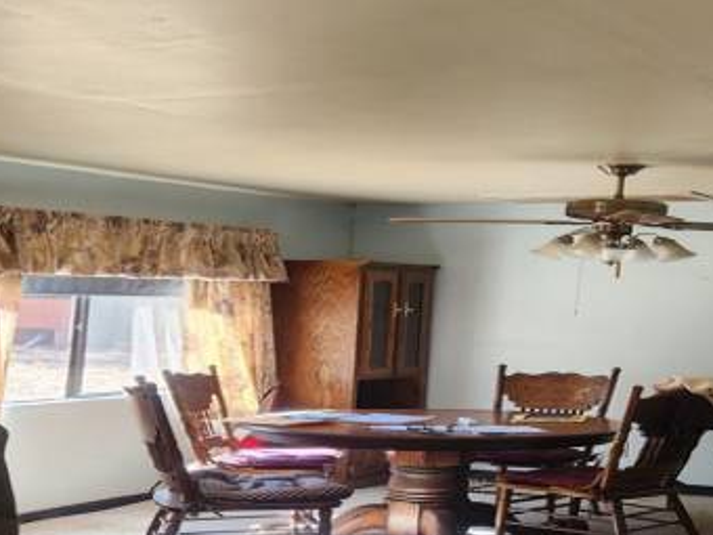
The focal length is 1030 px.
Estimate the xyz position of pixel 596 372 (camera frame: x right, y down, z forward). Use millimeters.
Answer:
(1608, 702, 6739)

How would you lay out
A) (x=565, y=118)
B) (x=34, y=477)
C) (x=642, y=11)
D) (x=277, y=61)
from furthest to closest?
(x=34, y=477) > (x=565, y=118) > (x=277, y=61) > (x=642, y=11)

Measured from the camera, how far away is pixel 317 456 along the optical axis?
5.25m

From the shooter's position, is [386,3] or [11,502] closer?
[386,3]

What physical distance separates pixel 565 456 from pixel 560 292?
2.17 meters

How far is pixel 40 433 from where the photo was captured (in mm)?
5664

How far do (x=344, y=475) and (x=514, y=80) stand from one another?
12.7 ft

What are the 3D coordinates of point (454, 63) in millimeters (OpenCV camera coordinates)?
(264, -540, 2762)

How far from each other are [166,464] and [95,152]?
1.66m

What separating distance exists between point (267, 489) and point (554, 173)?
204 centimetres

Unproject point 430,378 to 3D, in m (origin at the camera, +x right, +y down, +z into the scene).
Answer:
(0.54, 0.80, 7.42)

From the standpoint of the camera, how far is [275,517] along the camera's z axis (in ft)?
18.5

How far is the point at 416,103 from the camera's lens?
3362mm

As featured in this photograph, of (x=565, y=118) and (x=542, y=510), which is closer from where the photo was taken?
(x=565, y=118)

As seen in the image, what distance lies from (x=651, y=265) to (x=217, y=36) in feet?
14.9

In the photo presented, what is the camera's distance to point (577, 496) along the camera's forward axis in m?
4.49

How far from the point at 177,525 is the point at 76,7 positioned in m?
2.42

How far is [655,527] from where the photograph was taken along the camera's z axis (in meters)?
5.22

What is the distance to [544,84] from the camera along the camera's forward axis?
9.62ft

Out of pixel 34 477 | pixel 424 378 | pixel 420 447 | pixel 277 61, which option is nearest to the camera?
pixel 277 61

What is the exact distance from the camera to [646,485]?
452 cm

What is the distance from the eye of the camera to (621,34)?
236 centimetres

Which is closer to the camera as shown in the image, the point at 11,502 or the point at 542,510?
the point at 11,502
